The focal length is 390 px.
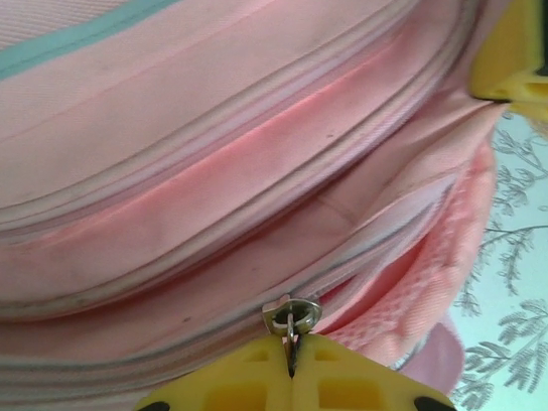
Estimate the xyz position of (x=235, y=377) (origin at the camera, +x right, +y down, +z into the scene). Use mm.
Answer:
(-7, 31, 71)

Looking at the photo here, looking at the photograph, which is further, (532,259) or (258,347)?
(532,259)

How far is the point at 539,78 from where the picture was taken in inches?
4.32

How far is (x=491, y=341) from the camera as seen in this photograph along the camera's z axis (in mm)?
198

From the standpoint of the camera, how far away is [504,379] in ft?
0.633

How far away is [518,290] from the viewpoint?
8.26 inches

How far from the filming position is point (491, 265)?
21.1 centimetres

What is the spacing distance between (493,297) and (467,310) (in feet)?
0.059

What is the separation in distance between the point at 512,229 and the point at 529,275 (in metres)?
0.027

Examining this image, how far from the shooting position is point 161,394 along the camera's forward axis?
0.066m

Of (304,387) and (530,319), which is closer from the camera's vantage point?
(304,387)

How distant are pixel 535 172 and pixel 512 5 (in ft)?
0.498

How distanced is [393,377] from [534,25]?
10.6cm

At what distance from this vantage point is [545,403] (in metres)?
0.193

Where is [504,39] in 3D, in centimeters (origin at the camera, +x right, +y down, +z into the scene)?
(7.3, -5.3, 12.2)

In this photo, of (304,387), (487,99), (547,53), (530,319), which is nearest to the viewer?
(304,387)

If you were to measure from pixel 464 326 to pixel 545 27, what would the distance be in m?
0.145

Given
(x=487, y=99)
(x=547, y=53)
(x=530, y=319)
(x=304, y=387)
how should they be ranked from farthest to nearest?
1. (x=530, y=319)
2. (x=487, y=99)
3. (x=547, y=53)
4. (x=304, y=387)

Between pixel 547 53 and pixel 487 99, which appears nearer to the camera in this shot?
pixel 547 53

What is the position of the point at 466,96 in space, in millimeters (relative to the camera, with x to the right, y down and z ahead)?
(69, -39, 138)

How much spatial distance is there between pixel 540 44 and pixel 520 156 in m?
0.154

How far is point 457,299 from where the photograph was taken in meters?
0.201

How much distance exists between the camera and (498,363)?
0.195 meters
